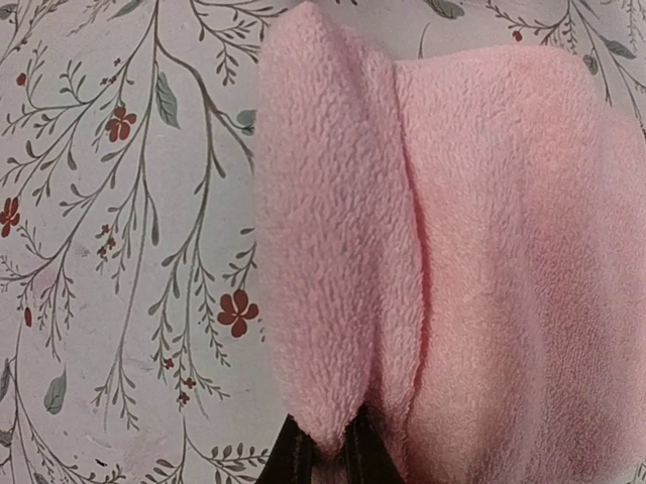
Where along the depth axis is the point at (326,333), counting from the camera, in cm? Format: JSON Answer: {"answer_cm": 7.8}
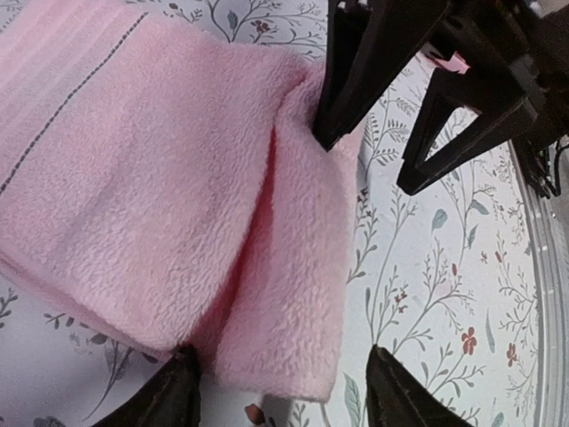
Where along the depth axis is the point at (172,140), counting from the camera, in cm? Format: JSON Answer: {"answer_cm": 11.7}
